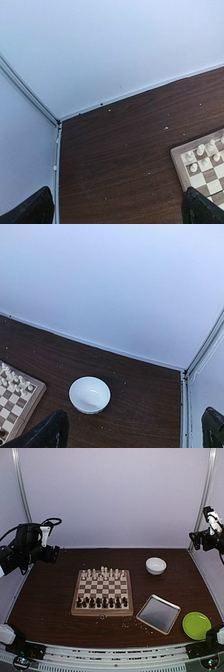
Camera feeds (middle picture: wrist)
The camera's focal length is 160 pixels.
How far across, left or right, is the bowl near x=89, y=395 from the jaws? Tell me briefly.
136 millimetres to the left.

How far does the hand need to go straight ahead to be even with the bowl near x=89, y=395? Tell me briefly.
Looks like 281 millimetres.

